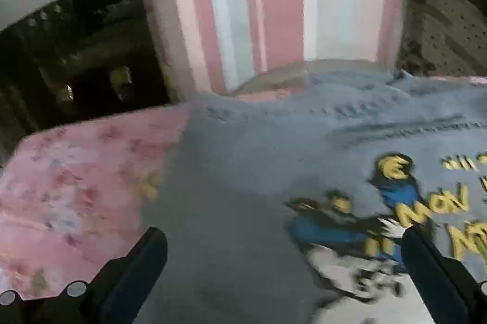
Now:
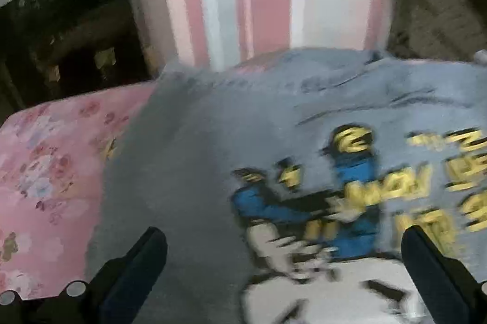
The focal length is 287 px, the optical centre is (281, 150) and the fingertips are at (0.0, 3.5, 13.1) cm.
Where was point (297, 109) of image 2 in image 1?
[337, 138]
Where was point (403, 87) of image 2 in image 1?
[433, 113]
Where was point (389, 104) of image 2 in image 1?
[422, 130]
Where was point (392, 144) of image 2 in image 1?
[432, 169]
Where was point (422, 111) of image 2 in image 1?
[454, 136]
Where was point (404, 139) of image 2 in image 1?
[441, 164]
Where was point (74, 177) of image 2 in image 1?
[104, 210]
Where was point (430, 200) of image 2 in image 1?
[473, 214]
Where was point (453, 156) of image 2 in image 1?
[486, 175]
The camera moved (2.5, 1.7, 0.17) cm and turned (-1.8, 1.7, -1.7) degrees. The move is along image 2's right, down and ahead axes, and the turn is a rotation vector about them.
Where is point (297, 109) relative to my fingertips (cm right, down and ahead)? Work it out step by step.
In image 1: (337, 138)
Lens distortion: small
With the camera's turn undone = (337, 138) rotated by (1.8, -1.7, 1.7) degrees = (329, 131)
Shift in x = 329 − 297 = 32 px
Pixels from centre = 329 − 281 = 48 px
Depth = (focal length × move right − pixels from centre × move ahead) ÷ shift = (287 × 2.5 − 48 × 0.17) ÷ 32 = (717.5 − 8.16) ÷ 32 = 709.34 ÷ 32 = 22.2 cm
Right of the camera = (x − centre x) × depth ÷ focal length = (297 − 281) × 22.2 ÷ 287 = 1.2 cm
Down from the camera = (y − centre y) × depth ÷ focal length = (109 − 150) × 22.2 ÷ 287 = -3.2 cm
Offset = (right, down, depth) − fingertips = (1.2, -3.2, 22.2) − (0.0, 3.5, 13.1) = (1.2, -6.7, 9.1) cm
If I closed now, would that point be between the fingertips? no
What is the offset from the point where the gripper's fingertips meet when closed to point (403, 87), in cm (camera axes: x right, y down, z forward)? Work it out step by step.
In image 1: (433, 113)
Lens distortion: too large to triangulate
Estimated depth ≈ 21.9 cm
Right of the camera ≈ 10.1 cm
Down from the camera ≈ -5.3 cm
Offset = (right, down, depth) − fingertips = (10.1, -5.3, 21.9) − (0.0, 3.5, 13.1) = (10.1, -8.8, 8.8) cm
If I closed now, would that point be between the fingertips? no
